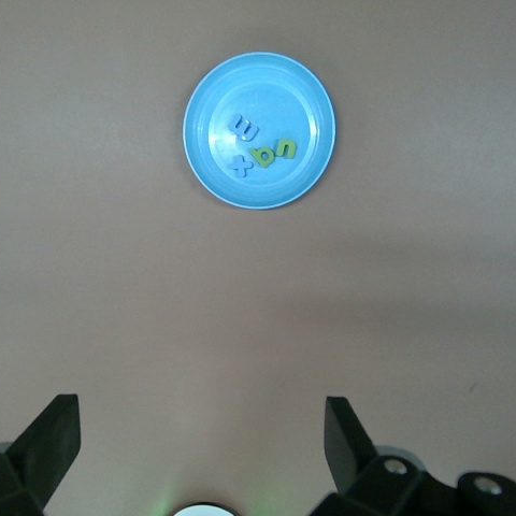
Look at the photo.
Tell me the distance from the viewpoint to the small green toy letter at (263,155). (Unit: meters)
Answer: 0.570 meters
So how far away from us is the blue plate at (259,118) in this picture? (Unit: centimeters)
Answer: 56.2 centimeters
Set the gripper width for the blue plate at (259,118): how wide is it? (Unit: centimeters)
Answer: 19.9 centimeters
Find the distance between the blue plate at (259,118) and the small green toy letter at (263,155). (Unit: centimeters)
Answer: 4.9 centimeters
